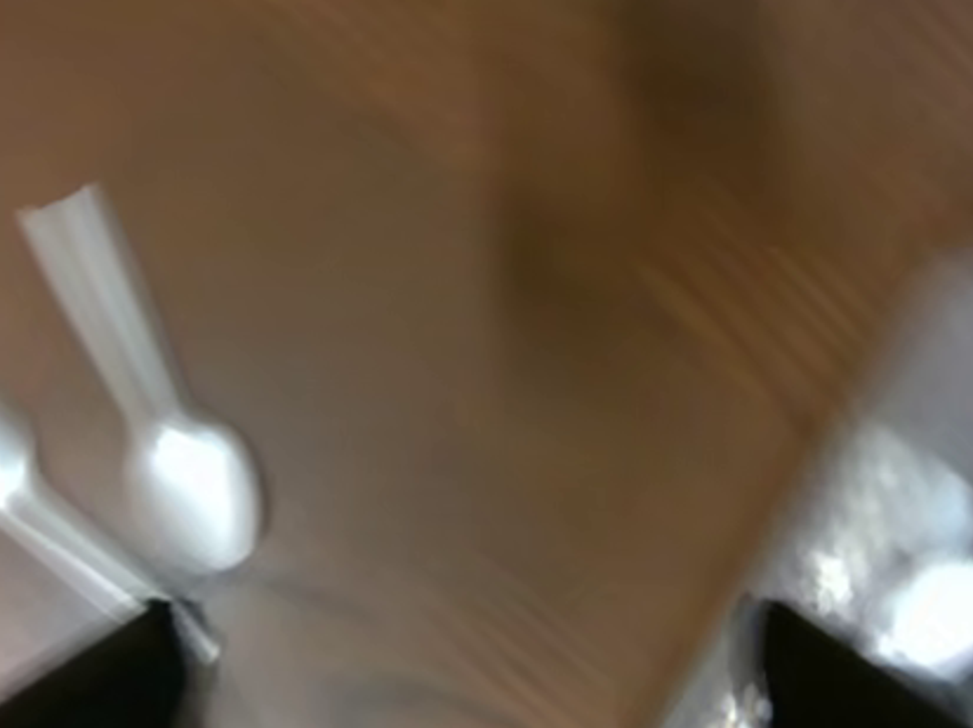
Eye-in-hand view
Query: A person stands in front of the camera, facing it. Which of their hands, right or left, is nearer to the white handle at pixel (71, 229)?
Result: right
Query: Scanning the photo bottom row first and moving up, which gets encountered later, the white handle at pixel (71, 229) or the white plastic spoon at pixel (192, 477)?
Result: the white handle
